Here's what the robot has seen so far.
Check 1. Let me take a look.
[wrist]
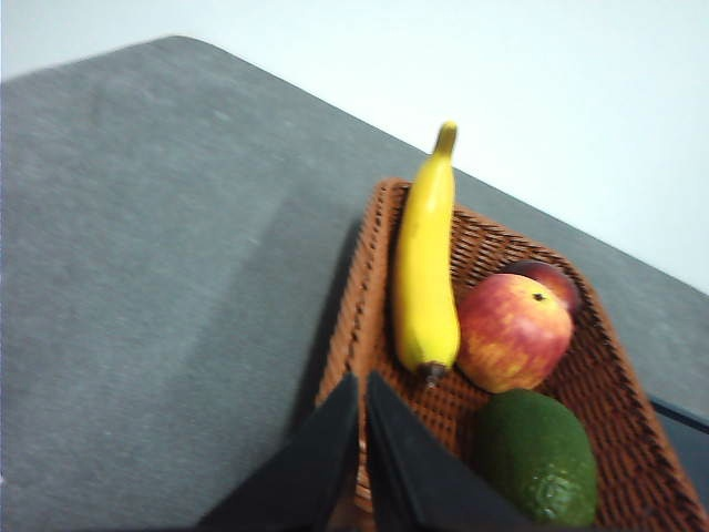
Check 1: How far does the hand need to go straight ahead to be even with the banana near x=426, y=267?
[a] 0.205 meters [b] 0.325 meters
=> [a]
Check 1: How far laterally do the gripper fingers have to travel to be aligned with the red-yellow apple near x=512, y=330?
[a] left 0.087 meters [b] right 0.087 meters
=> [b]
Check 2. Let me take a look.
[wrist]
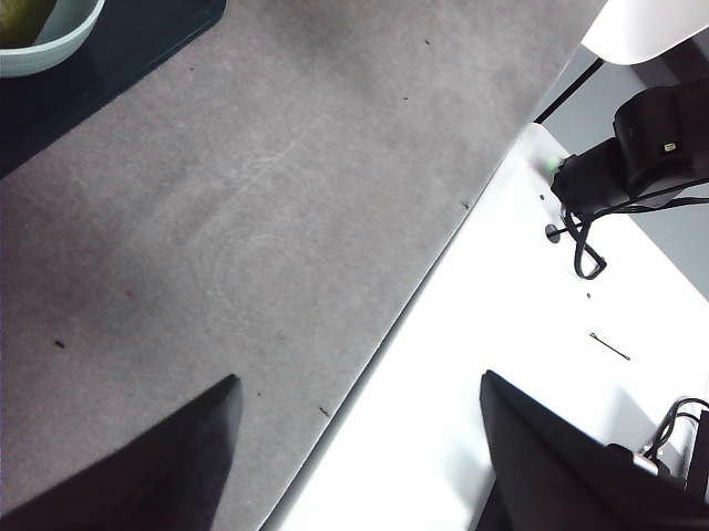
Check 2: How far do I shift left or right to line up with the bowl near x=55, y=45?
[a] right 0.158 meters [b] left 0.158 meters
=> [b]
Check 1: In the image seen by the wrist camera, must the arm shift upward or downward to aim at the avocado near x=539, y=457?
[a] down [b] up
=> [a]
